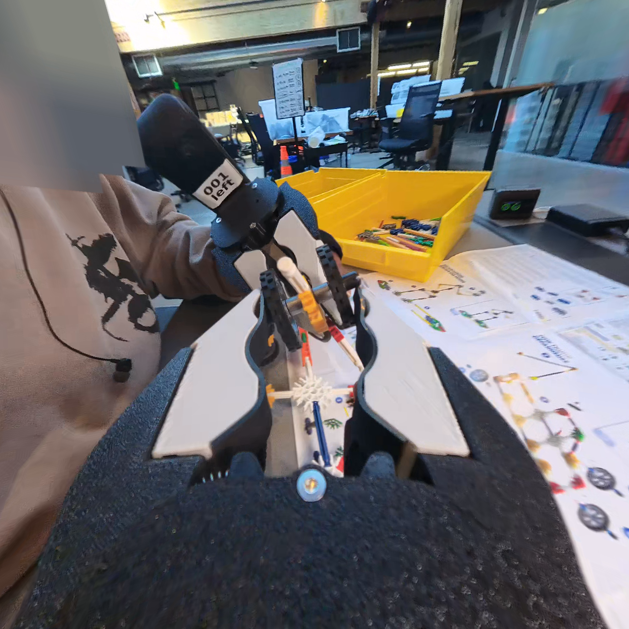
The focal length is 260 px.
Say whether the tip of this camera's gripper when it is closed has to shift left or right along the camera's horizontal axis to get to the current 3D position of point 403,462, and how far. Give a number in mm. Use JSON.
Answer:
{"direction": "right", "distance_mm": 22}

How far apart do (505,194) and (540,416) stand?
20.01 inches

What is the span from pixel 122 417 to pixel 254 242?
17.5 cm

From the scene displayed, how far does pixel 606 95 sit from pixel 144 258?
5826mm

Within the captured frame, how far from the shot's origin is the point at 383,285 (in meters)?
0.402

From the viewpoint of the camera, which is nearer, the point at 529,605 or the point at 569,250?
the point at 529,605

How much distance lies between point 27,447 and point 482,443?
26.4 cm

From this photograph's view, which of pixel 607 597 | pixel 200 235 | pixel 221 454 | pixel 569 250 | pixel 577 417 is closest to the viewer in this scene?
pixel 221 454

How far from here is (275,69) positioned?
6.259ft

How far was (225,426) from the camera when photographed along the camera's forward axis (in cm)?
6.6

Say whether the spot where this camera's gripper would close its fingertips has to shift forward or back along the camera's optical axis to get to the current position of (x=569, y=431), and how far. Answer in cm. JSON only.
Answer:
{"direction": "forward", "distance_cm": 5.1}

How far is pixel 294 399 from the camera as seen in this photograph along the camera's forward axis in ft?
0.766

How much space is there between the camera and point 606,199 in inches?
99.29

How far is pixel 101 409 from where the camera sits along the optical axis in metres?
0.225

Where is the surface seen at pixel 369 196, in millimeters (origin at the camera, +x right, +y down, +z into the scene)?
(118, -253, 565)

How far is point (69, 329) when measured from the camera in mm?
220

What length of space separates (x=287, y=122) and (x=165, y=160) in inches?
121.10

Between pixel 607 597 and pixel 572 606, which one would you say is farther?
pixel 607 597

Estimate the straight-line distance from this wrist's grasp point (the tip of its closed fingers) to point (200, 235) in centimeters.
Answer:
28.9

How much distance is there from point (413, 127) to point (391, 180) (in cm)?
350.0

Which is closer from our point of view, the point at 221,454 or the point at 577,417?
the point at 221,454

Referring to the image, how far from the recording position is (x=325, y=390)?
0.247 metres

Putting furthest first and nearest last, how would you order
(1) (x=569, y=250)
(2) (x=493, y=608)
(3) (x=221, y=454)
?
(1) (x=569, y=250) → (3) (x=221, y=454) → (2) (x=493, y=608)

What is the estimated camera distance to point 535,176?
346.4 cm

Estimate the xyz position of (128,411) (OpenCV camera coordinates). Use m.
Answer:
(-0.049, 0.026, 0.070)

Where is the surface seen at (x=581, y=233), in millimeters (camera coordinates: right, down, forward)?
(474, -143, 468)

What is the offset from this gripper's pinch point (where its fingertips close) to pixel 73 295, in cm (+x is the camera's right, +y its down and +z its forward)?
(-21.0, -0.2, 7.7)
